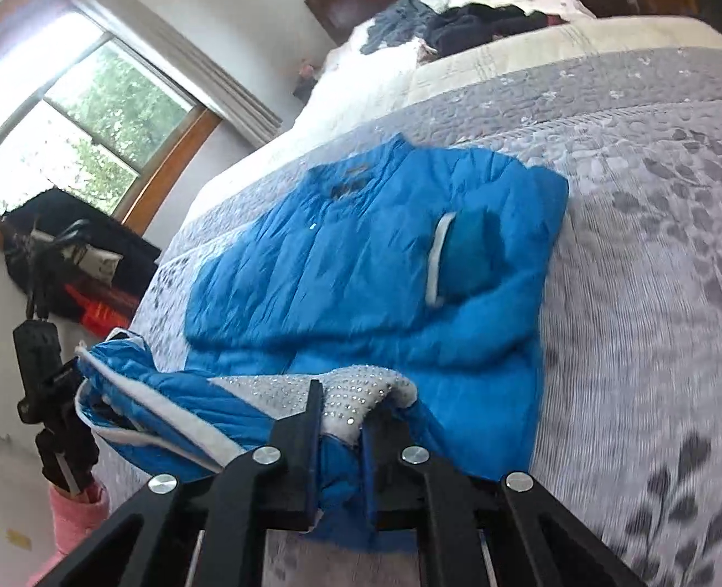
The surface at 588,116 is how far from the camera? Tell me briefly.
Approximately 262 mm.
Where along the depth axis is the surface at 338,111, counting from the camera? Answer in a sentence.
The camera is 635 mm from the surface at 338,111.
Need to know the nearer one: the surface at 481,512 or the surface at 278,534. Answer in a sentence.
That would be the surface at 481,512.
